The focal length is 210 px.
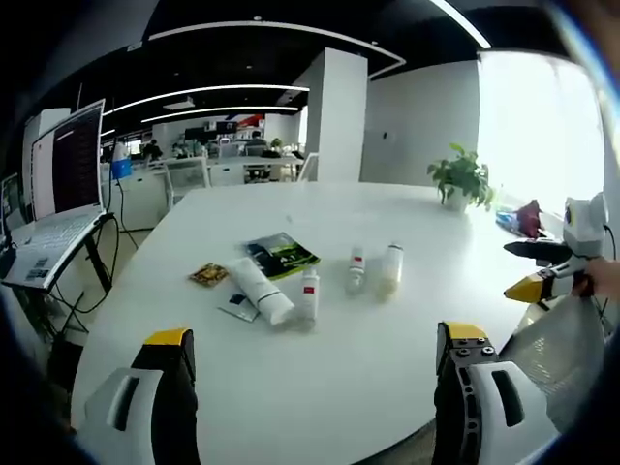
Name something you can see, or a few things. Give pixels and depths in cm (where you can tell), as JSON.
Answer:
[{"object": "flat sachet", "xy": [237, 307], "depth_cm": 28.0}, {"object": "small bottle", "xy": [356, 269], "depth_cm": 34.9}, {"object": "laptop", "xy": [58, 194]}, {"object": "potted plant", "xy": [461, 178], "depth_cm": 80.2}, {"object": "small snack packet", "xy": [208, 274], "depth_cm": 34.2}, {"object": "pale bottle", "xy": [390, 269], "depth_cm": 33.8}]

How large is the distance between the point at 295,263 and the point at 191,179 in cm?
179.6

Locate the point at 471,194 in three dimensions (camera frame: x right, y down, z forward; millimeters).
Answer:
(796, -190, 801)

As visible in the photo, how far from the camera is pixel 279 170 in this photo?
4.269m

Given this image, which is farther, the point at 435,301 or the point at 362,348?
the point at 435,301

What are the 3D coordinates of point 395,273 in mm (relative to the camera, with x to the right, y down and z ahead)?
(142, 73, 334)

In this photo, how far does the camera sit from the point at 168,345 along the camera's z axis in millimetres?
67

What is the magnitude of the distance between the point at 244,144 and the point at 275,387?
418.4 centimetres

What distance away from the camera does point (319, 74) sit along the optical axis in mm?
2415

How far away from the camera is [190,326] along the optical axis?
0.231m

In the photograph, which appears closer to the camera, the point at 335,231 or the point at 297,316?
the point at 297,316

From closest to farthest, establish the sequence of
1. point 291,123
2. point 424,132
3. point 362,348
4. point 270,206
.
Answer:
point 362,348, point 270,206, point 424,132, point 291,123

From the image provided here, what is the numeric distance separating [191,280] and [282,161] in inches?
97.36

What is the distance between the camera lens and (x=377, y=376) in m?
0.189

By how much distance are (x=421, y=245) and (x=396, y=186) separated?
929 millimetres

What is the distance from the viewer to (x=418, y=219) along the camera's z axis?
70.6cm

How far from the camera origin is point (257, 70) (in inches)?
127.33

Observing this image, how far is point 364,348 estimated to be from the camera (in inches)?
9.02
